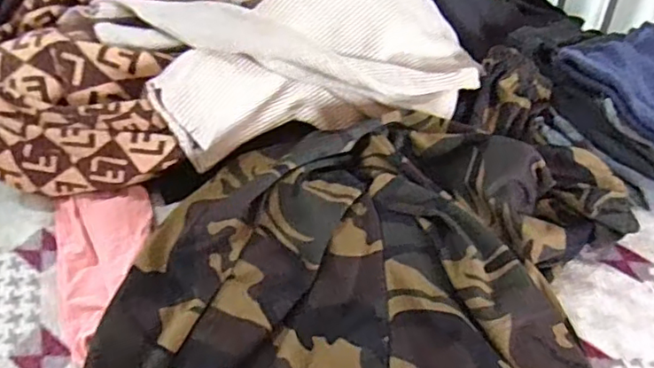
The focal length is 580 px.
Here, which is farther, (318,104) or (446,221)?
(318,104)

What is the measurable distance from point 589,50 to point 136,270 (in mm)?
614

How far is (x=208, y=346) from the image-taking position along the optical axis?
1.602 ft

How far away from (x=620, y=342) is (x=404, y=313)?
0.671 ft

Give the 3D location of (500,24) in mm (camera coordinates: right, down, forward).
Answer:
(279, -256, 903)

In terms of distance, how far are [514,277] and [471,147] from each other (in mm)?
131

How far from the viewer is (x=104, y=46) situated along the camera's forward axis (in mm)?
578

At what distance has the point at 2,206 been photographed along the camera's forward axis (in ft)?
2.042

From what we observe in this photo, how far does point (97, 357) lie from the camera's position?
1.571ft

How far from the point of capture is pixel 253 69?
1.963 feet

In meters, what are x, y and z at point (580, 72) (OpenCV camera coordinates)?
(0.311, -0.137, 0.690)

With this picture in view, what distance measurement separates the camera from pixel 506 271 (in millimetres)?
502

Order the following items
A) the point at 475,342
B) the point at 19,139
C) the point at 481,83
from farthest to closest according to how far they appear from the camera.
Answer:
1. the point at 481,83
2. the point at 19,139
3. the point at 475,342

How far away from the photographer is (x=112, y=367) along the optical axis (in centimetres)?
47.5

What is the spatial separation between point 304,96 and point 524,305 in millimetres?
304

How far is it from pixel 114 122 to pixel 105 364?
223mm

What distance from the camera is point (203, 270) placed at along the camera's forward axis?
1.731ft

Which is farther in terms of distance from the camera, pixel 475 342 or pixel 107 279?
pixel 107 279

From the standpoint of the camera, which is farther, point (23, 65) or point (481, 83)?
point (481, 83)

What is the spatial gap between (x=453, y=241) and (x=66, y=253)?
36.5 centimetres

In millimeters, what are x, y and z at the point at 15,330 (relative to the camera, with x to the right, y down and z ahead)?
(-267, 124, 525)

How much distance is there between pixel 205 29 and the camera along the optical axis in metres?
0.593

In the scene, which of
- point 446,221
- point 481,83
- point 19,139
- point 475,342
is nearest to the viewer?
point 475,342
